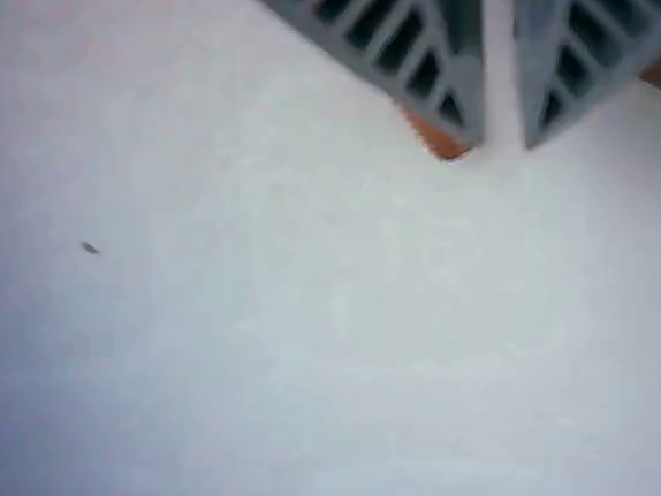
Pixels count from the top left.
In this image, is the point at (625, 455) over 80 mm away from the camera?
yes
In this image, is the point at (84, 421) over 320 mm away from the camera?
no
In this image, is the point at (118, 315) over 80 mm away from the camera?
yes
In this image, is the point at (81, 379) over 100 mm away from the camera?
yes
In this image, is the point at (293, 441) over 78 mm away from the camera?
yes
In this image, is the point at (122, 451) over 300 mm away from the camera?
no
